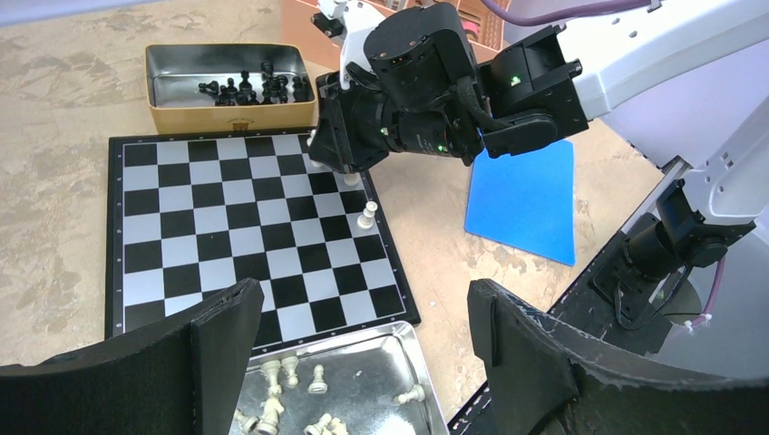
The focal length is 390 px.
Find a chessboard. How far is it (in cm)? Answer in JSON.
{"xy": [228, 212], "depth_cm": 41.7}
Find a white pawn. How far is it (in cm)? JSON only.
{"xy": [366, 217], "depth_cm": 43.9}
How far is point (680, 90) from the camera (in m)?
0.656
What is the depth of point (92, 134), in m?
0.442
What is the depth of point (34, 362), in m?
0.320
